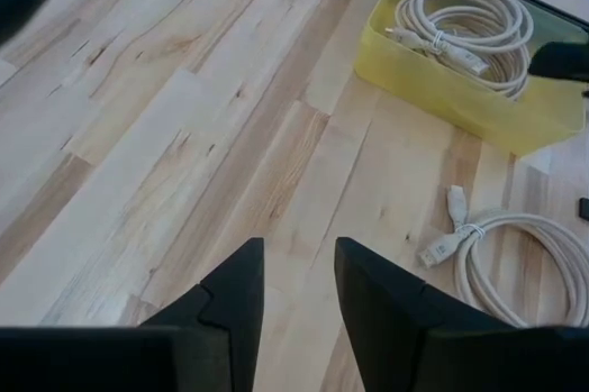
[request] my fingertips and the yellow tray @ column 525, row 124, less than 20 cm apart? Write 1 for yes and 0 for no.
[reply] 0
